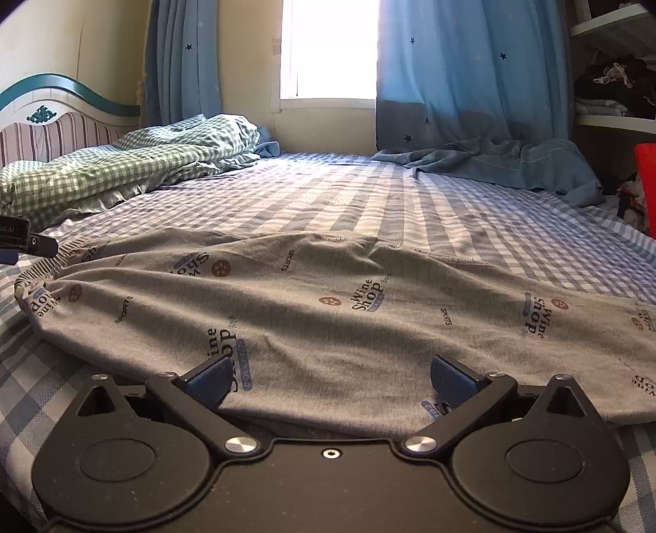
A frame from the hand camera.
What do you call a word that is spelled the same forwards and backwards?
A palindrome
How far would I have to move to get from the blue checked bed sheet at (369, 197) to the spot at (128, 361) in a straight line, in m? Roughly is fine. Just the number.
0.50
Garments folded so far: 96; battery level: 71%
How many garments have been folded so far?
96 garments
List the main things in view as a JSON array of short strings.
["grey printed garment", "checked bed sheet", "green checked blanket", "headboard", "blue curtains", "window", "shelves", "black gripper"]
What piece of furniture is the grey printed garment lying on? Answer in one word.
Bed
What is the depth value of the blue checked bed sheet at (369, 197), in m? Roughly is fine. Just the number.
0.56
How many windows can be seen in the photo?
One window
Would the spot at (351, 190) be more than 0.3 m from the camera in this shot? (yes/no)
yes
